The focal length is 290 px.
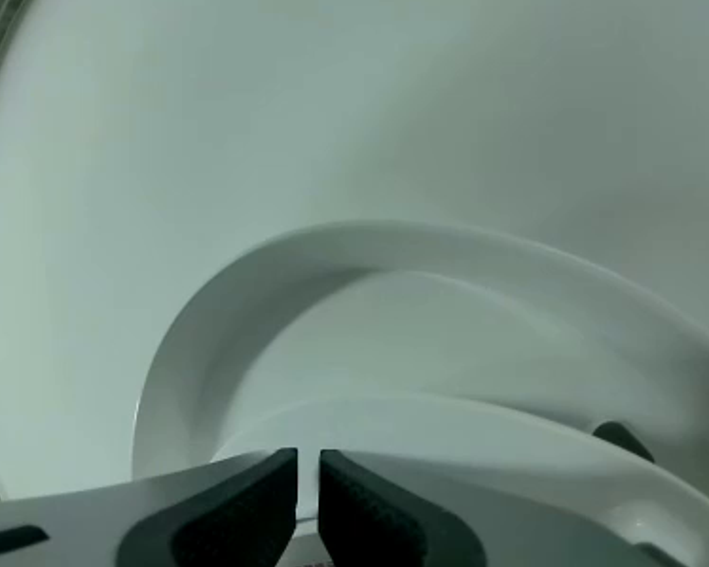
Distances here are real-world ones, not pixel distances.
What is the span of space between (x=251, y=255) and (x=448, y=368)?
0.112 m

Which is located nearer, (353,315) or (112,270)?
(353,315)

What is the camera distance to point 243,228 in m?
0.177

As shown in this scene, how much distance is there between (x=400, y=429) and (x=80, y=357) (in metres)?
0.347

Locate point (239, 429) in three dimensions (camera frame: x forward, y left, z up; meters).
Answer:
(0.164, 0.074, -0.096)

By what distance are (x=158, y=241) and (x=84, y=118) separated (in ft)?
0.840

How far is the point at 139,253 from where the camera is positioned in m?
0.205

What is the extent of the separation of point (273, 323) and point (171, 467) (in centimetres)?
13.7

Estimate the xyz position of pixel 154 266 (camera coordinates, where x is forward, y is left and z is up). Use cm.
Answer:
(20.0, 16.1, 1.8)

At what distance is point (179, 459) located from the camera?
0.524ft

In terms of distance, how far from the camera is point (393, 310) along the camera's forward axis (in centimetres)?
14.3

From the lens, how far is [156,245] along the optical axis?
200 millimetres

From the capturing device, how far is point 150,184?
0.203 metres

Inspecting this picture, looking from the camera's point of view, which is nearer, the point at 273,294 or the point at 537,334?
the point at 537,334

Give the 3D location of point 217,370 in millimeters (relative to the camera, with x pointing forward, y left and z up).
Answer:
(169, 91, -57)

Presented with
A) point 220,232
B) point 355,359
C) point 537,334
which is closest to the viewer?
point 537,334

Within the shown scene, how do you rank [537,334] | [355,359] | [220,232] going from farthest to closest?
[220,232]
[355,359]
[537,334]

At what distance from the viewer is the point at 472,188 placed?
14.5cm

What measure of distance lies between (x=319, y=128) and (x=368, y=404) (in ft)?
0.535

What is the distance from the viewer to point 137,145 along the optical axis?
0.210m

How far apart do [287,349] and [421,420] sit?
0.085m

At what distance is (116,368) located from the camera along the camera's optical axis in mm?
210

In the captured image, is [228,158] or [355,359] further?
[228,158]
